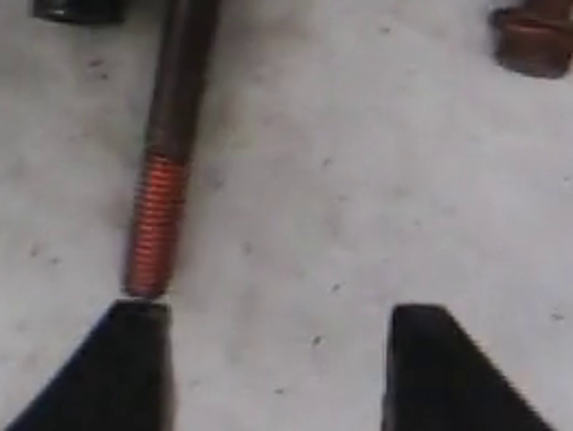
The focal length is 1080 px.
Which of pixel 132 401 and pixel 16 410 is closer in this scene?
pixel 132 401

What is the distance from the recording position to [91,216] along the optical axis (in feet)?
0.699

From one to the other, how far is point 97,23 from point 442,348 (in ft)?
0.363

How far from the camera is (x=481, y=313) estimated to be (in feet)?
0.726

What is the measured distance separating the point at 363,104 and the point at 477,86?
0.076 feet

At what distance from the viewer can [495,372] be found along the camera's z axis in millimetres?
102

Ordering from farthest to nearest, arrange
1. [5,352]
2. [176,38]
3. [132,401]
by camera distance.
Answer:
[5,352], [176,38], [132,401]

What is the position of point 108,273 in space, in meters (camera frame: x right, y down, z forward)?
(-0.035, 0.011, 0.214)

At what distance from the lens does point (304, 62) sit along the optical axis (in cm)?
21.4

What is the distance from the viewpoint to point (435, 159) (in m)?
0.218

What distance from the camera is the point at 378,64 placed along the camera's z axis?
0.215 m

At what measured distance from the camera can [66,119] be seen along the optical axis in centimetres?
21.1

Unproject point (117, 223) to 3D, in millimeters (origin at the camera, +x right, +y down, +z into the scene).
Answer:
(-33, 1, 214)

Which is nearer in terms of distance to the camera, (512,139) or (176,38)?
(176,38)

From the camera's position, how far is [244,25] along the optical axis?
21.2cm

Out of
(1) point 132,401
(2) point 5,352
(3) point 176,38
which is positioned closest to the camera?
(1) point 132,401

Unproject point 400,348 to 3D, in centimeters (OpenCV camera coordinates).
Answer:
(1.1, 1.3, 10.8)

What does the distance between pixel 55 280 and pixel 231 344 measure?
0.037 meters

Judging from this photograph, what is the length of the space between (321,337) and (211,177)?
0.038 metres

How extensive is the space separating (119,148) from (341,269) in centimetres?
5.0

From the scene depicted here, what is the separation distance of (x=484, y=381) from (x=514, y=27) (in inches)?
4.42

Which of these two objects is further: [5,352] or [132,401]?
[5,352]

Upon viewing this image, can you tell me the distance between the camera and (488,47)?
0.216m
